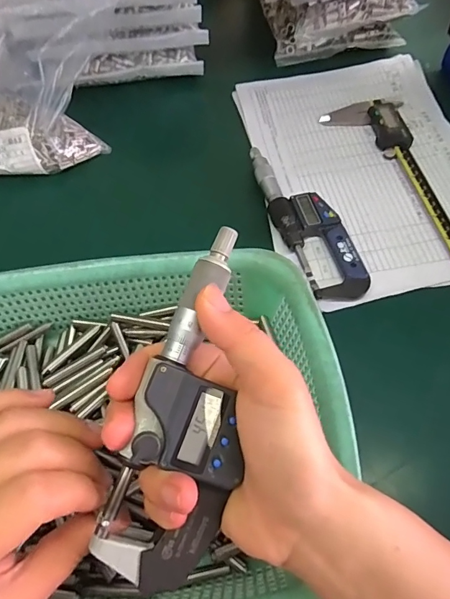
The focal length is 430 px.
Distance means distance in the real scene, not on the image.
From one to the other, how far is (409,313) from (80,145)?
35.9 cm

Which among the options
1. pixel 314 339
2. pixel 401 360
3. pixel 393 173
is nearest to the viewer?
pixel 314 339

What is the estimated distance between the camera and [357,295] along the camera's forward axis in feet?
1.183

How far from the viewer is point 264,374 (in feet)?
0.589

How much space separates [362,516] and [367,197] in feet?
1.032

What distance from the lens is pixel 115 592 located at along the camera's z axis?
26.2cm

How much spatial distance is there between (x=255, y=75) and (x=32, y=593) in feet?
1.701

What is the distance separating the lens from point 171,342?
19.8 cm

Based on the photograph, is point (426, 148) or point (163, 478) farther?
point (426, 148)

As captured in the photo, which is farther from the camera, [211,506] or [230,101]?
[230,101]

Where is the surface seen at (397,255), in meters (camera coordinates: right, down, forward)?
(0.153, -0.040, 0.381)

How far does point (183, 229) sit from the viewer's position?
461mm

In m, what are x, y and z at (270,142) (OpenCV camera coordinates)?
(0.048, -0.167, 0.455)

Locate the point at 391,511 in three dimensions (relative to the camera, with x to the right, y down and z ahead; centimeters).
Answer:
(7.0, 8.9, 18.2)

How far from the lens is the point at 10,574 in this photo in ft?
0.600

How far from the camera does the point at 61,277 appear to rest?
31.2 centimetres

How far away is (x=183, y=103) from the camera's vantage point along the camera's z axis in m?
0.495

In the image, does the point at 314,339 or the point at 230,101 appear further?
the point at 230,101

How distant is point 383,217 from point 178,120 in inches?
9.87

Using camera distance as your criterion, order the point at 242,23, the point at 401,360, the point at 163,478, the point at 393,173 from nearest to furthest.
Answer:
the point at 163,478 → the point at 401,360 → the point at 393,173 → the point at 242,23

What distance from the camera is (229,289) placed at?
1.100 ft

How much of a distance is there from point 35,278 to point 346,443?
0.234 metres

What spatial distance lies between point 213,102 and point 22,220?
9.82 inches
